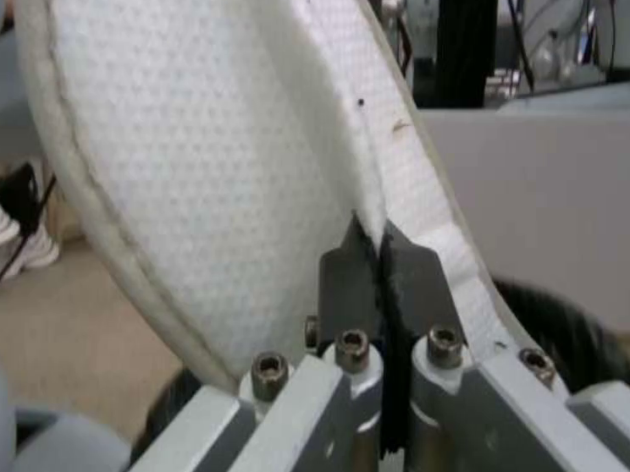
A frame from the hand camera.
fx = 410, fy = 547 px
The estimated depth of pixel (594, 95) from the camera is 48 inches.
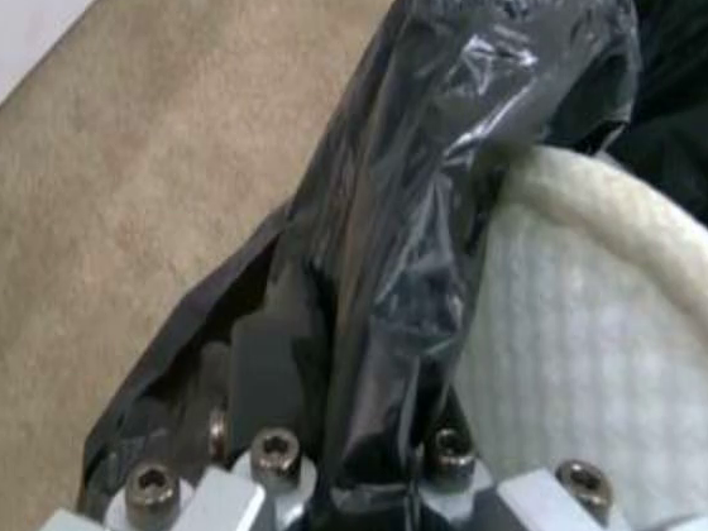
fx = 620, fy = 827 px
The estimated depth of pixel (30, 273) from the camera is 21 inches.
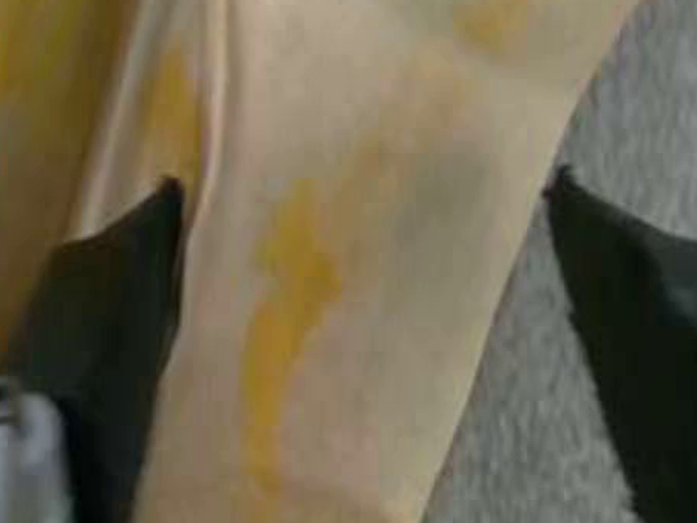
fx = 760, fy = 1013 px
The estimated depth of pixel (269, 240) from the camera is 6 inches.
